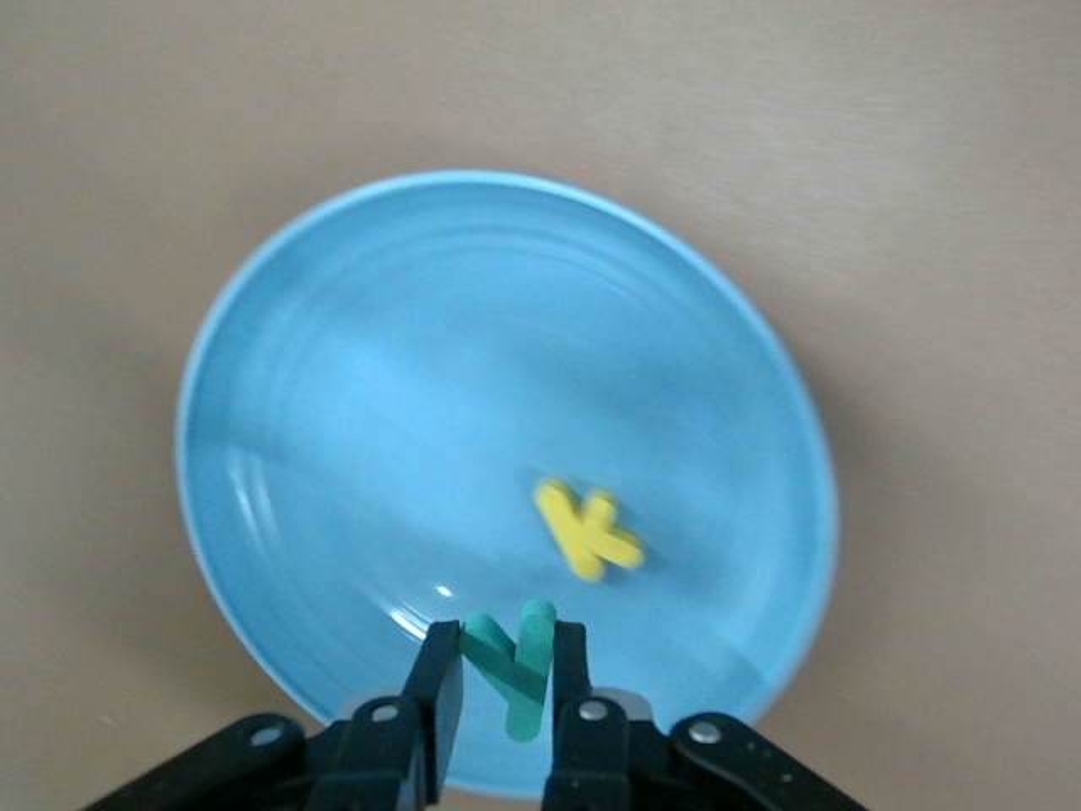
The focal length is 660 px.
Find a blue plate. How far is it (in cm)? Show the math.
Pixel: (374, 424)
Endpoints: (177, 440), (827, 456)
Size in pixels = √((827 − 177)² + (456 − 440)²) = 650 px
Real size ≈ 18.8 cm
Depth = focal length × real size / size in pixels = 660 × 18.8 / 650 = 19.1 cm
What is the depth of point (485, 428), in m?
0.202
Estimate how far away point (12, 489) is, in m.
0.255
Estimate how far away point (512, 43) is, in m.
0.179
